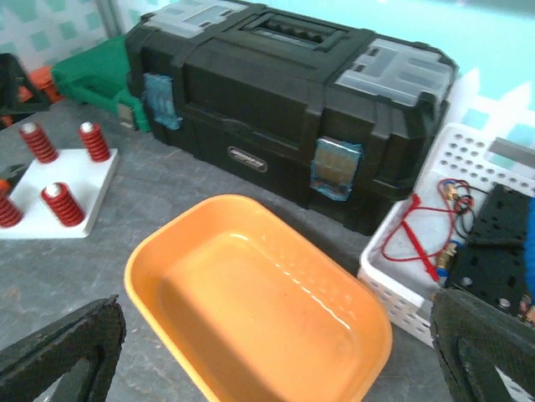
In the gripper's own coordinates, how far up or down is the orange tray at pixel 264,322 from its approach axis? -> Down by 7.8 inches
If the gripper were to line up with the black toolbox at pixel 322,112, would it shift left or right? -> Right
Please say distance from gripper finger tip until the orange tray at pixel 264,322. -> 10.5 inches
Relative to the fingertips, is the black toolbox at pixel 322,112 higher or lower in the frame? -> Higher
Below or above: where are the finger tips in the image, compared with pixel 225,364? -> Above
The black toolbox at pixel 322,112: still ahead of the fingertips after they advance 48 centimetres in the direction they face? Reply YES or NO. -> NO
